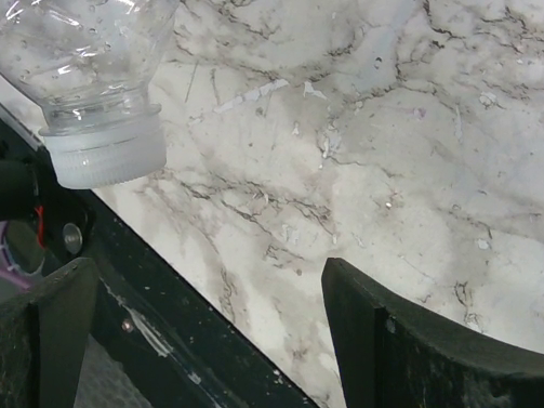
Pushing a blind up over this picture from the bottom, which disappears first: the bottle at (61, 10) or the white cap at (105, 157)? The white cap
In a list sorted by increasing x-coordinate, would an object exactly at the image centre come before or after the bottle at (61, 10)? After
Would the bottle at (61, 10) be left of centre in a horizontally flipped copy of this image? No
